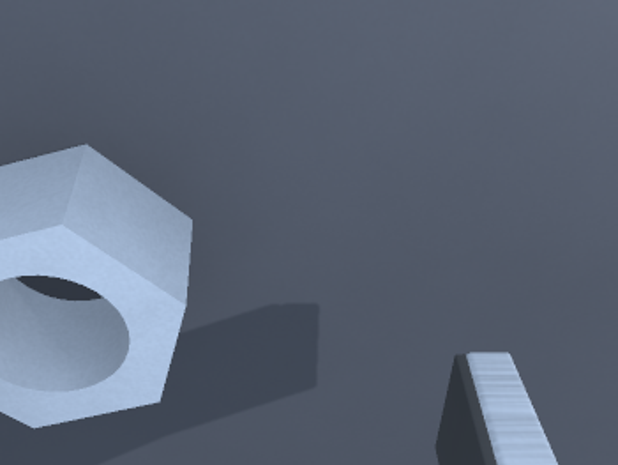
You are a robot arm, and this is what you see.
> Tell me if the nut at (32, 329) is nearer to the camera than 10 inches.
Yes
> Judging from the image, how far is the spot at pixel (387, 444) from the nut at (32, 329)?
3.2 inches
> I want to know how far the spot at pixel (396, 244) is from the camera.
5.4 inches
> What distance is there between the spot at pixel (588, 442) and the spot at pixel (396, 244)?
2.9 inches
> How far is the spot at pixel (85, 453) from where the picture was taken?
6.6 inches
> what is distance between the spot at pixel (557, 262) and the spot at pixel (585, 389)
1.5 inches
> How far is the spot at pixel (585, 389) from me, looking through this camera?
6.5 inches
